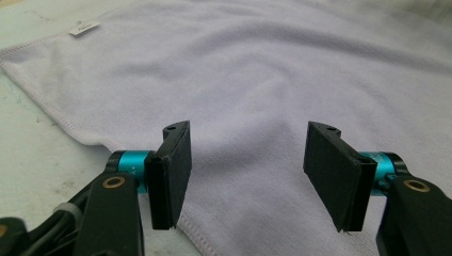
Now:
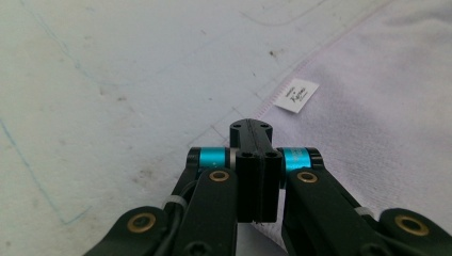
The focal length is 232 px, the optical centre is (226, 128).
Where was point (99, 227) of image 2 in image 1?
hidden
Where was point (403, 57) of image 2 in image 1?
[313, 63]
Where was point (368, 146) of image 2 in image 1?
[274, 140]
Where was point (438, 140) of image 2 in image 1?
[339, 128]
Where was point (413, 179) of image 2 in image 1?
hidden
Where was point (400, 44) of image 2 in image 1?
[312, 53]
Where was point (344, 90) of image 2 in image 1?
[257, 95]
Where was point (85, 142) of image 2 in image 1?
[16, 164]
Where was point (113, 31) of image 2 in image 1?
[55, 69]
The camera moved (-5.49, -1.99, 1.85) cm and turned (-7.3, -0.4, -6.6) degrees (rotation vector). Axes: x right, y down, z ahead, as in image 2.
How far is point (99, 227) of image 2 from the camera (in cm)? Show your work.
Match in image 1: hidden, so can't triangulate
Depth ~ 11.2 cm
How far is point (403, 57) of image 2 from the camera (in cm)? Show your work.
Match in image 1: (313, 63)
Lens distortion: small
With the camera's turn undone = (313, 63) rotated by (7.3, 0.4, 6.6) degrees = (328, 41)
Parallax in x = 328 - 403 = -75 px
Pixels from centre = 328 - 226 = 102 px
Depth = (focal length * move right - pixels from centre * move ahead) / parallax = (232 * (-5.49) - 102 * 1.85) / (-75) = (-1273.68 - 188.7) / (-75) = -1462.38 / (-75) = 19.5 cm
